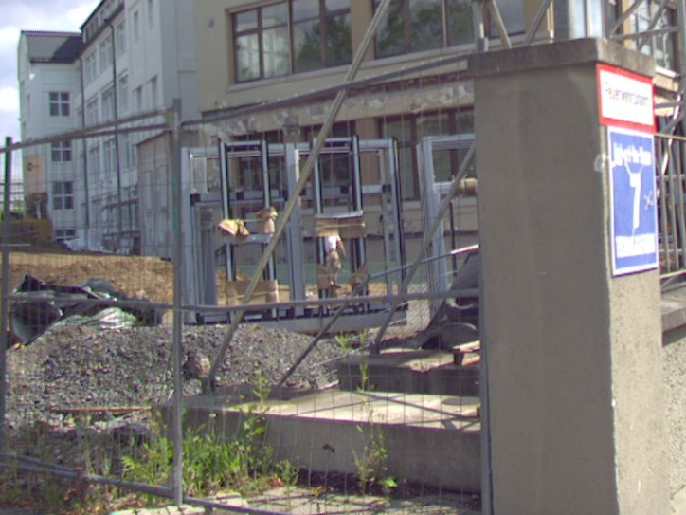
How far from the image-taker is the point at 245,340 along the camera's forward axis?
9.36m

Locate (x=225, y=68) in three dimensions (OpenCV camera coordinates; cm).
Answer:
(-395, -621, 3176)

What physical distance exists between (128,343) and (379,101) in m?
19.6

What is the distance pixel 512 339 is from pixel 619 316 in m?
1.32

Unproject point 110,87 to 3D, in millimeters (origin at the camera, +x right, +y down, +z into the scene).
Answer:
(-17571, -12540, 71659)

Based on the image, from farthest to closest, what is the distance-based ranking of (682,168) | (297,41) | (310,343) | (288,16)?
(297,41)
(288,16)
(682,168)
(310,343)

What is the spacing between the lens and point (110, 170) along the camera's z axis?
7346 centimetres

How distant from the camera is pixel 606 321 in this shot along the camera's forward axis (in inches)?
334

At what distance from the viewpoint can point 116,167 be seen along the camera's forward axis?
71.8 metres

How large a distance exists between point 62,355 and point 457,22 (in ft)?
84.1

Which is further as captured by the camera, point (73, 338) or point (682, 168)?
point (682, 168)

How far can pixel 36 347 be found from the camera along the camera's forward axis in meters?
10.2

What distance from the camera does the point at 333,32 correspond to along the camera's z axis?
36.4m

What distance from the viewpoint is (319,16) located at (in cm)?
3291

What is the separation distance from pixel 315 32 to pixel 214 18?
524 cm

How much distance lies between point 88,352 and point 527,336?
4.59 metres

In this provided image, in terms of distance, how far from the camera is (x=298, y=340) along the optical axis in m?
9.72

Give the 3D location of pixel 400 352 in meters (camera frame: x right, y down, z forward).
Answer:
(0.70, 1.09, 11.40)

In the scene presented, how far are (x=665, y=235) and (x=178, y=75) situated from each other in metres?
42.1

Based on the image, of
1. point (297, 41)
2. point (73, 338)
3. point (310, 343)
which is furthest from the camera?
point (297, 41)

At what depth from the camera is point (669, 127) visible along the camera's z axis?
33259mm

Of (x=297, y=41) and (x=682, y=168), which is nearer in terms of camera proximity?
(x=682, y=168)

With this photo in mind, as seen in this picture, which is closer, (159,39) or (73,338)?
(73,338)
